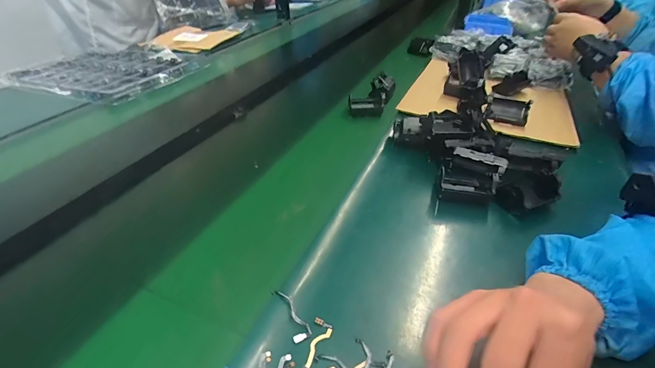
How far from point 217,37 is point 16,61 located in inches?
53.10

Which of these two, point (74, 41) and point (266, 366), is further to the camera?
point (74, 41)

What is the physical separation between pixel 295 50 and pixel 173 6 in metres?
0.51

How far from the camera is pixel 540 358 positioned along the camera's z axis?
0.19 metres

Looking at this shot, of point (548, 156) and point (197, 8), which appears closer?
point (548, 156)

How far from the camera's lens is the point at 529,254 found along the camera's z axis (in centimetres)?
32.0

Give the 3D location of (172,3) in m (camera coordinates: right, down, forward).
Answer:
(-0.551, -0.643, 1.194)

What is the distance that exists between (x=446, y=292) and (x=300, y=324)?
0.14m

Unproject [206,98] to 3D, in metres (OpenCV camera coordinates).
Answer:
(-0.365, -0.259, 1.014)

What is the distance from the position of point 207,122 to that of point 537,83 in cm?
69.0

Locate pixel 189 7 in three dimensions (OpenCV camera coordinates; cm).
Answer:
(-51.7, -66.0, 125.6)

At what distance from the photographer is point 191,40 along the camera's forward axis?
1.09 m

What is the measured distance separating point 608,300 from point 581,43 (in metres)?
0.54

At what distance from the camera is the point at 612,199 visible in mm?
554

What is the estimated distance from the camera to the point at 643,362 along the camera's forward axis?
0.27 m

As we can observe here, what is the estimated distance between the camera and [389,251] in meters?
0.38

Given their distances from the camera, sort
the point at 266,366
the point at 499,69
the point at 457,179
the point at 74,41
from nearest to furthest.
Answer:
the point at 266,366
the point at 457,179
the point at 499,69
the point at 74,41

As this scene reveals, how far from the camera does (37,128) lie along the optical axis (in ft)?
2.17

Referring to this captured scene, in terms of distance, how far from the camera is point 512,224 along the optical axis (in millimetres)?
425

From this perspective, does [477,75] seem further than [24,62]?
No

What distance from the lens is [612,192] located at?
0.56 m

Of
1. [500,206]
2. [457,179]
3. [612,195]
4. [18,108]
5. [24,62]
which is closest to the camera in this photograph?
[500,206]

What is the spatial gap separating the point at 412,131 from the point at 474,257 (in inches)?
8.72
